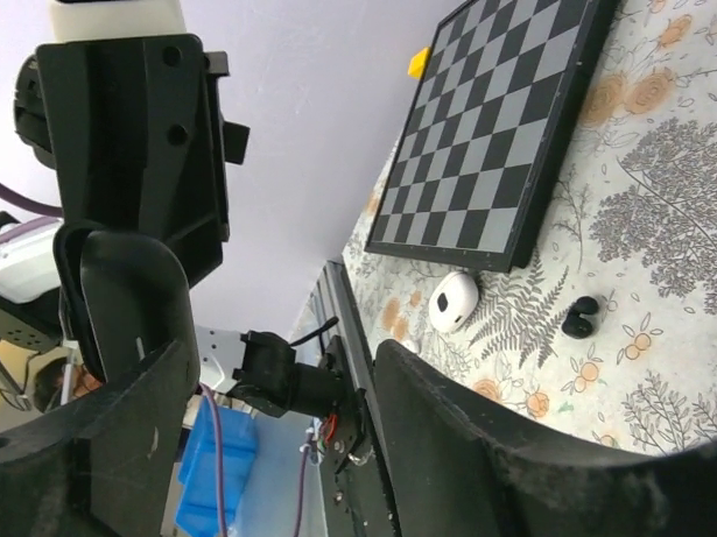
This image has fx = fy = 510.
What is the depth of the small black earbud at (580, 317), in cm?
32.0
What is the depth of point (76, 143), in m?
0.202
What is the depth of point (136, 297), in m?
0.140
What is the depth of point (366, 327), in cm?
64.5
